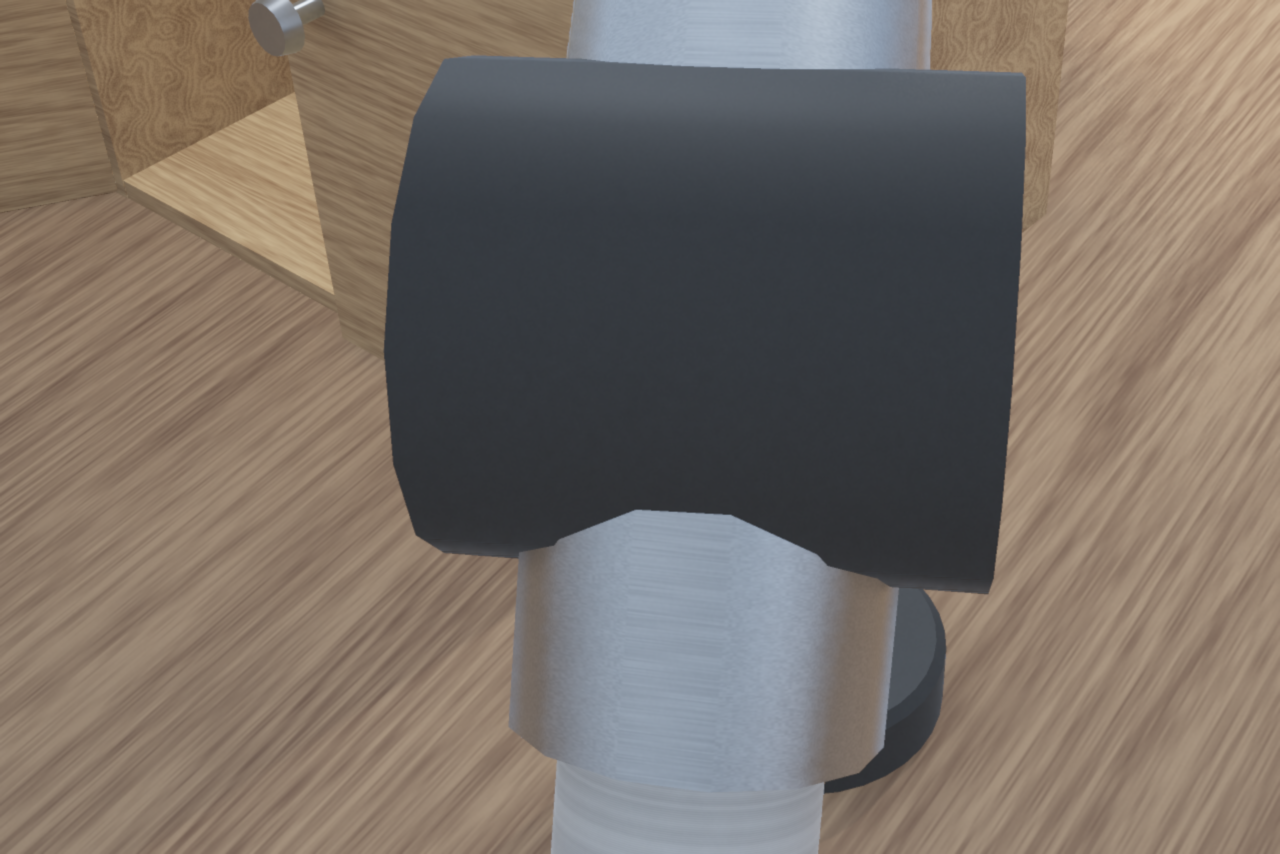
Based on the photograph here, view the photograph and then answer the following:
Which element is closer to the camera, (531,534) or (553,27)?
(531,534)

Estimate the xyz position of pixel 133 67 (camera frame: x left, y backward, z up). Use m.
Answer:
(0.282, -1.010, 0.200)

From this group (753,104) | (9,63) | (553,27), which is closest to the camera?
(753,104)

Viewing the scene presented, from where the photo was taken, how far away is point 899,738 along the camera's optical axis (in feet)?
2.220

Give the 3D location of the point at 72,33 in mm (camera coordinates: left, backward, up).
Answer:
(306, -980, 212)

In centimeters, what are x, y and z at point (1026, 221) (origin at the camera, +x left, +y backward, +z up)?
(-20.5, -96.6, 10.9)

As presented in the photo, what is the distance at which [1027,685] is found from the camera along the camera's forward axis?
28.41 inches

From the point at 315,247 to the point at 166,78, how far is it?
15.1 centimetres

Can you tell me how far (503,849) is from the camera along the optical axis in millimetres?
673

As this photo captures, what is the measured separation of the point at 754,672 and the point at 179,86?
0.843 metres

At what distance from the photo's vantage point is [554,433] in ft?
0.883

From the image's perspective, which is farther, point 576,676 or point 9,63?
point 9,63

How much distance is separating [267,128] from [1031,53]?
1.475ft

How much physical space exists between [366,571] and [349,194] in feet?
0.591

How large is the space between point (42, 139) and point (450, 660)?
0.448 m

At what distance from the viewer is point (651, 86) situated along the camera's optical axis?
27.9cm

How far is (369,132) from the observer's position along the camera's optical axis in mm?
808

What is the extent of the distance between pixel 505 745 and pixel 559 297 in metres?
0.472

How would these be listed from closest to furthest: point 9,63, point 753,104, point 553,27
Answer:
point 753,104
point 553,27
point 9,63

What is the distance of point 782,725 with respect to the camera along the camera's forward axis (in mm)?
282

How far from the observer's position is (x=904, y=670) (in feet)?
2.245

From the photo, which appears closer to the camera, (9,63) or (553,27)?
(553,27)

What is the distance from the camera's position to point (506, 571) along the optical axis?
0.788 meters
